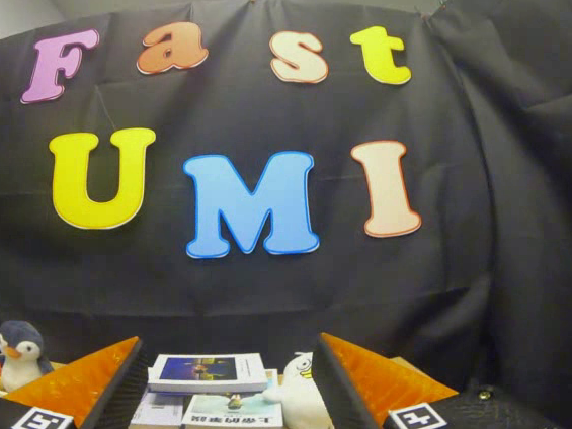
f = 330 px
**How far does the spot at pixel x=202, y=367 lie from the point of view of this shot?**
62.1 centimeters

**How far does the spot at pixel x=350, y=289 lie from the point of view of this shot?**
90.1 centimeters

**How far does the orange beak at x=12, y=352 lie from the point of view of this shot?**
43.0 centimeters

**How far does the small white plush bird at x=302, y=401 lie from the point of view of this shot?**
49.0 centimeters

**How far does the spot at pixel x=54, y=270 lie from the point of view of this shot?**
80.9 centimeters

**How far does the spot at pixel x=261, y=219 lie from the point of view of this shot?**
90.9 centimeters

